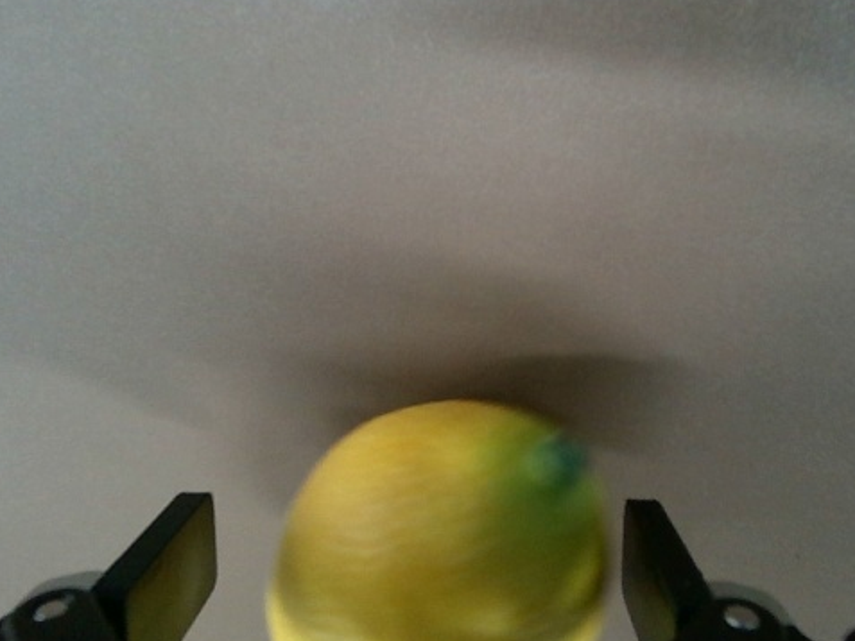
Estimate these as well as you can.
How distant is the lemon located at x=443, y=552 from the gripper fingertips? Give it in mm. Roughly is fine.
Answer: 46 mm
